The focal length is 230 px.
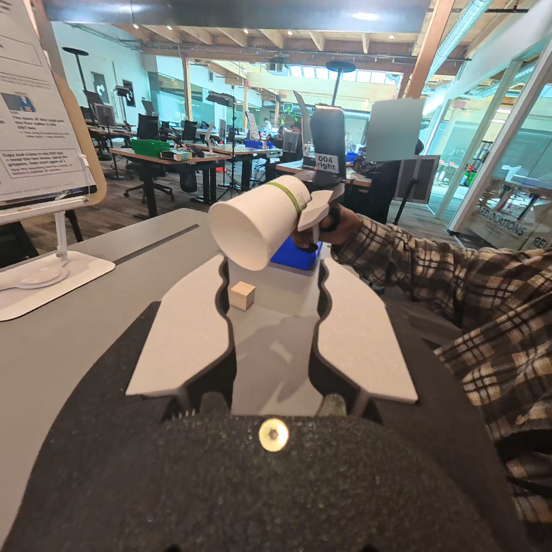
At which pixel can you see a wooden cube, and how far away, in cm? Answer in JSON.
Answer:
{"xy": [242, 296], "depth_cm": 47.2}

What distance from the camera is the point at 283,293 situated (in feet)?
1.83

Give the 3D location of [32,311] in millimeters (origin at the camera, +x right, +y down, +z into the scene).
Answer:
(-434, 64, 412)

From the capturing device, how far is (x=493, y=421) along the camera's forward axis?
0.27m

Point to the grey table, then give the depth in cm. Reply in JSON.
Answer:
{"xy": [89, 313], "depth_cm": 42.6}

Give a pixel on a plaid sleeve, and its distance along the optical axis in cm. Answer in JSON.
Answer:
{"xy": [448, 298], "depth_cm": 40.6}

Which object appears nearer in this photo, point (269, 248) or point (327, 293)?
point (327, 293)

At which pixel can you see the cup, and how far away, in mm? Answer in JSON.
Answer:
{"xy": [257, 222], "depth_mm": 226}

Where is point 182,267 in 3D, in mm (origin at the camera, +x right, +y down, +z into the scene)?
(-240, -21, 598)

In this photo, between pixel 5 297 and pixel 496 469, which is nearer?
pixel 496 469

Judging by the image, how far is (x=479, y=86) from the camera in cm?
450.9

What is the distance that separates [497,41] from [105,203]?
6762 millimetres

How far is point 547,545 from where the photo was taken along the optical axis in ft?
0.64

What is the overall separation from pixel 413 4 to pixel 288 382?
479.2cm

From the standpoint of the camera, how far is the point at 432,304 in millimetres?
426

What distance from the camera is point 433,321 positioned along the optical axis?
1.75 m

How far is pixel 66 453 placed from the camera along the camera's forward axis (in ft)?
0.16

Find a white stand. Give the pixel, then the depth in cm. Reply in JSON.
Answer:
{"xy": [44, 277], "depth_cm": 48.0}

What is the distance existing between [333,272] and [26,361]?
46.4cm

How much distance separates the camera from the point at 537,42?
2.85 m

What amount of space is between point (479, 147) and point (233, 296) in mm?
5493

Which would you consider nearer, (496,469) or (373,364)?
(496,469)
